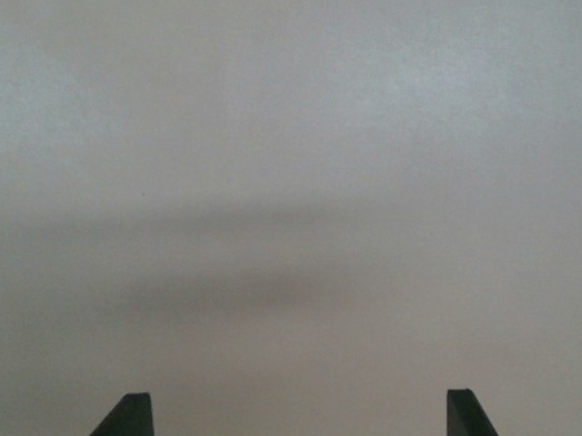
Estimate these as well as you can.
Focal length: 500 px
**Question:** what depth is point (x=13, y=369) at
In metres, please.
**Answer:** 0.70 metres.

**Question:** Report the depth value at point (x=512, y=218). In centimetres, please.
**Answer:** 58 centimetres.

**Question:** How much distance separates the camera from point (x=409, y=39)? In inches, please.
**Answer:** 22 inches.

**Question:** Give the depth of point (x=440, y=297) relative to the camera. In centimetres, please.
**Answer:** 61 centimetres.

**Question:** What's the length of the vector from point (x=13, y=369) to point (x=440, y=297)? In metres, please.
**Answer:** 0.58 metres.

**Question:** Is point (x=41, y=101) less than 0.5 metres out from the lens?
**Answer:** No.

